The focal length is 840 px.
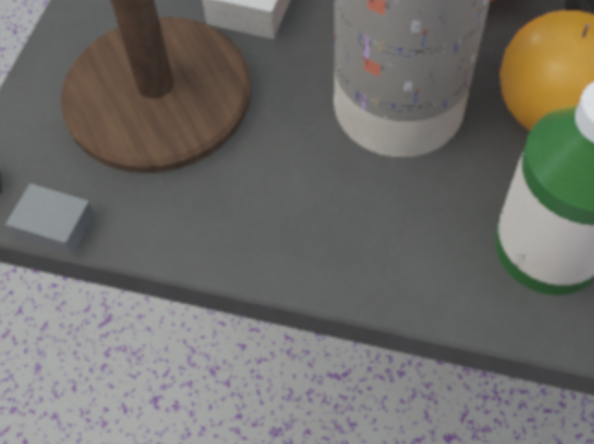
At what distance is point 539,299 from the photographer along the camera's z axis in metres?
0.496

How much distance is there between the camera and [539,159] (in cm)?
41.8

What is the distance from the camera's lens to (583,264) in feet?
1.513

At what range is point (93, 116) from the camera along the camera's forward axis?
1.806 feet
